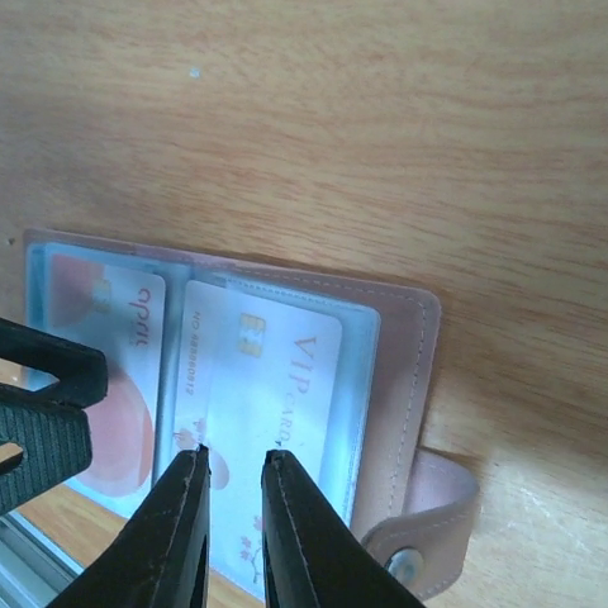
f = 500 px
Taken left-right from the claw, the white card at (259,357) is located 0.6 cm to the right.
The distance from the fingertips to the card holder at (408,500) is 6.1 cm.
